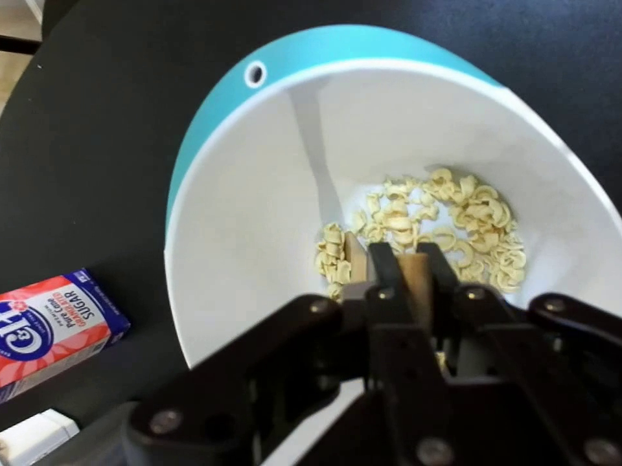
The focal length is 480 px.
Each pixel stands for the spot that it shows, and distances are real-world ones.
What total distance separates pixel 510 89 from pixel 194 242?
0.26 m

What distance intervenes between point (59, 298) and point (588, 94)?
0.56 metres

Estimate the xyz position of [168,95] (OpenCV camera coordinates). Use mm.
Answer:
(-150, -145, 502)

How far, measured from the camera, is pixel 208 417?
86 millimetres

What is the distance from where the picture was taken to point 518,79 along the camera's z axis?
35.7 cm

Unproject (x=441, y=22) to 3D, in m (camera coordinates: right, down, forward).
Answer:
(0.103, -0.166, 0.373)

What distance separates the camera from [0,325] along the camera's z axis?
1.602 feet

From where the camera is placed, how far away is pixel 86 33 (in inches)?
21.04

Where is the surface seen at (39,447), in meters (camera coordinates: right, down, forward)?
(-0.349, 0.277, 0.621)

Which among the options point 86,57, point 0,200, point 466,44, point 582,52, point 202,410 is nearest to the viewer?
point 202,410

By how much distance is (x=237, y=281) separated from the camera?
362 mm

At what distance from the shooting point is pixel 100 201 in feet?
1.89

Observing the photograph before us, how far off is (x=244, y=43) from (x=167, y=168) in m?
0.16

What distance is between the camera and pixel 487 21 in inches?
14.10

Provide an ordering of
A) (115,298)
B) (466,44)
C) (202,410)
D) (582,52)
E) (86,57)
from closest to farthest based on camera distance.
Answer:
(202,410) < (582,52) < (466,44) < (86,57) < (115,298)

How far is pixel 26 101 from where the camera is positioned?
597 millimetres

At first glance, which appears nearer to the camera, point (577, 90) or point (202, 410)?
point (202, 410)

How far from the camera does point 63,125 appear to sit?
22.75 inches

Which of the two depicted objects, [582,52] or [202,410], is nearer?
[202,410]

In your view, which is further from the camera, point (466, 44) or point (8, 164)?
point (8, 164)

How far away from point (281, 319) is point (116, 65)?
19.69 inches

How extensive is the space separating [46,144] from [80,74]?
0.353ft

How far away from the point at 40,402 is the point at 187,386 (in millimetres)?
757
